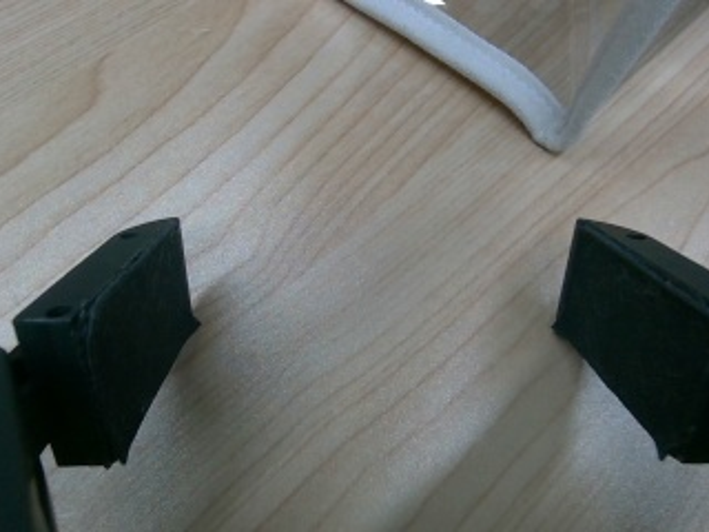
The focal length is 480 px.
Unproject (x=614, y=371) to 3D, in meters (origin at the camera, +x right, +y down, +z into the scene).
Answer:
(0.044, 0.018, 0.082)

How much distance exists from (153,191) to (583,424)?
4.18 inches

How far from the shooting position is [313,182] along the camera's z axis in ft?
0.376

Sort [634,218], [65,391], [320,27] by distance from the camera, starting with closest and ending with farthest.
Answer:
1. [65,391]
2. [634,218]
3. [320,27]

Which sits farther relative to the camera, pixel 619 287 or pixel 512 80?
pixel 512 80

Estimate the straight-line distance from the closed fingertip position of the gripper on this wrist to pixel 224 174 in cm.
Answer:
4.9

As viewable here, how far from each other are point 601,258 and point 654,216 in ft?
0.147

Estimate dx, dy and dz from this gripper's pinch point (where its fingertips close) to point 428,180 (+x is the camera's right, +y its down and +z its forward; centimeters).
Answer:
(1.0, -2.7, 0.4)

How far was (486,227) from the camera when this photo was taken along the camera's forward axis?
11.2 centimetres

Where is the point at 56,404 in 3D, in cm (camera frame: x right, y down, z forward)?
(-3.9, 1.8, 6.1)

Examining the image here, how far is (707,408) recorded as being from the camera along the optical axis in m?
0.066

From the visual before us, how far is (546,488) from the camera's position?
0.090 m

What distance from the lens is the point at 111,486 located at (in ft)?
0.287

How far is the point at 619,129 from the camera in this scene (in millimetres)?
125

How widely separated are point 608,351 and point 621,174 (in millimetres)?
57

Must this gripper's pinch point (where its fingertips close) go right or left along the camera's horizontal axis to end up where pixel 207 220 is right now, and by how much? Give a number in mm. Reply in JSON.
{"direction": "left", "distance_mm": 42}

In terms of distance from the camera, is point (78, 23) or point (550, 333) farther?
point (78, 23)

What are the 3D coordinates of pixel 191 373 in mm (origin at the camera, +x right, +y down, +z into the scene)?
(-33, 22, 96)

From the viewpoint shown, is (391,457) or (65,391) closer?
(65,391)

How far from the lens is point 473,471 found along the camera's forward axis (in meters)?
0.091

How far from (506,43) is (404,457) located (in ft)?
0.372

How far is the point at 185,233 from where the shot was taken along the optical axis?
0.108 meters

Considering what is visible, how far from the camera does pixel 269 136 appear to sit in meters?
0.119

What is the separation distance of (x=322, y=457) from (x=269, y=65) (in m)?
0.100

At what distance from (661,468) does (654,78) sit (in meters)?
0.101

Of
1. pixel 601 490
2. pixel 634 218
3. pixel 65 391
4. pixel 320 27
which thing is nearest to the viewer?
pixel 65 391

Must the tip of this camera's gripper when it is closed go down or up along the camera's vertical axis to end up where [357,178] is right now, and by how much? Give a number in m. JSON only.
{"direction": "up", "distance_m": 0.028}
